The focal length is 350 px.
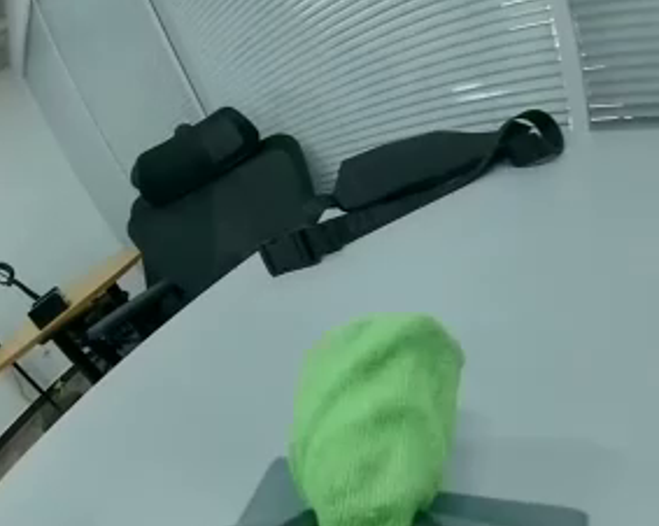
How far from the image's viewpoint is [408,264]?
0.33 m

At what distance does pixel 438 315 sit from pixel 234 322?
23.2 centimetres

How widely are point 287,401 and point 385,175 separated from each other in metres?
0.39

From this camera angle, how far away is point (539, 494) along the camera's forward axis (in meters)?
0.10

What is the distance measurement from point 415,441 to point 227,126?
101.3 centimetres

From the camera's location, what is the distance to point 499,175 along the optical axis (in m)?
0.47

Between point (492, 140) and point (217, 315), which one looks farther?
point (492, 140)

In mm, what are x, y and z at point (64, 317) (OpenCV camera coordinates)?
(-967, 155, 1125)

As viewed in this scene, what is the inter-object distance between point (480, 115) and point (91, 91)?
1.96 meters

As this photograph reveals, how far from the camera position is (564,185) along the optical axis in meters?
0.36

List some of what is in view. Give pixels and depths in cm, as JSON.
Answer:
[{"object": "cloth", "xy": [376, 431], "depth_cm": 9.5}]

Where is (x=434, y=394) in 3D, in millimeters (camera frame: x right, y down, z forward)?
(34, 42, 105)

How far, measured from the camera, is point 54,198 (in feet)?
8.54

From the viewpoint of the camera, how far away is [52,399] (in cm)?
237.2

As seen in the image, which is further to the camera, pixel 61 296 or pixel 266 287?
pixel 61 296

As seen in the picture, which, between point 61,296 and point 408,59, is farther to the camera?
point 61,296

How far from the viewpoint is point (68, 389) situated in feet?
7.94

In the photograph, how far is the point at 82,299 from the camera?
1.19 metres
